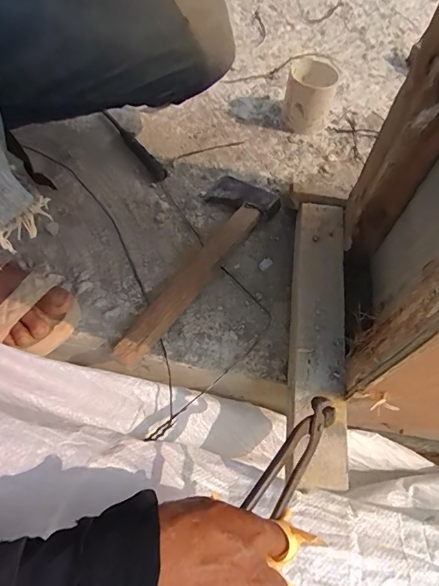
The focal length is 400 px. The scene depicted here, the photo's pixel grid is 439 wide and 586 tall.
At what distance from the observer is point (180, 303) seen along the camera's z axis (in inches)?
19.43

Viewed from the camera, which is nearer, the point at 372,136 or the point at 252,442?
the point at 252,442

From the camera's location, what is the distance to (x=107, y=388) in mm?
470

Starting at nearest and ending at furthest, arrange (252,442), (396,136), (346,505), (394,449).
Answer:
(396,136) → (346,505) → (252,442) → (394,449)

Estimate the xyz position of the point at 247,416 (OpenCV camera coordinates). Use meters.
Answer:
(0.036, 0.156, 0.512)

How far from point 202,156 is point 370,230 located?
11.86 inches

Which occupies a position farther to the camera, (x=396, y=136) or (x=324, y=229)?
(x=324, y=229)

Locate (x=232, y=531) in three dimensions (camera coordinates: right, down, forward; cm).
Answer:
(0.9, 15.3, 26.0)

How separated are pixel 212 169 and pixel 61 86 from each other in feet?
0.83

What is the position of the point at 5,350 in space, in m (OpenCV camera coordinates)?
(-0.240, 0.065, 0.454)

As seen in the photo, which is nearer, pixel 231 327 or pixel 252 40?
pixel 231 327

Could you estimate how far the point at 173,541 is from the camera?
0.770ft

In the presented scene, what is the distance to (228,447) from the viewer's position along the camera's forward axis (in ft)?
1.67

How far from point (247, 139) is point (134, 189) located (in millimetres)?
201

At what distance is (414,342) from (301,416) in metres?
0.17

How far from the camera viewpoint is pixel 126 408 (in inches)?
18.65

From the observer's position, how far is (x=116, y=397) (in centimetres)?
47.2

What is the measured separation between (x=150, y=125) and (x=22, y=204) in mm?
492

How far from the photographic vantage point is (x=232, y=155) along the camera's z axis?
25.26 inches

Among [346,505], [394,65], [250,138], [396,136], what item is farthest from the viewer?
[394,65]

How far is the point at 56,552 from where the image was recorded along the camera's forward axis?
0.23 metres

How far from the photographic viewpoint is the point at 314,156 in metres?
0.64

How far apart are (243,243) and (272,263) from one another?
5.1cm
